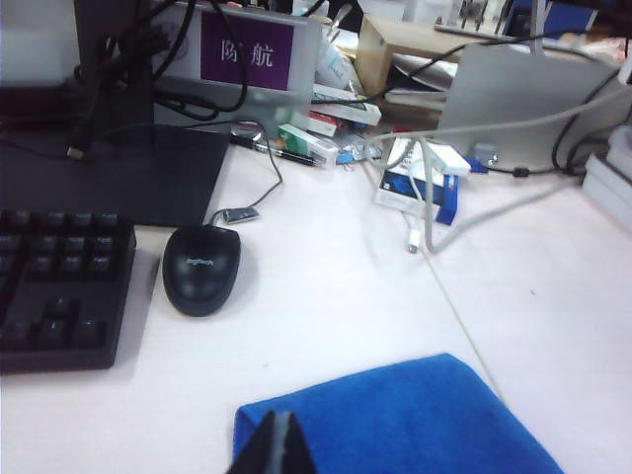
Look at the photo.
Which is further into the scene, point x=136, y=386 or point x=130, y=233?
Point x=130, y=233.
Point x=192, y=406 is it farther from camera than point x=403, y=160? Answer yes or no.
No.
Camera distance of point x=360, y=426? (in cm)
28.9 cm.
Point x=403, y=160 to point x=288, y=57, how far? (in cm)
20.2 cm.
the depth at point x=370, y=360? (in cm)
35.3 cm.
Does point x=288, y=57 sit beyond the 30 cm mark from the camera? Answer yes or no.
Yes.
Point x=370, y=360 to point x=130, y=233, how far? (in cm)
22.3 cm.
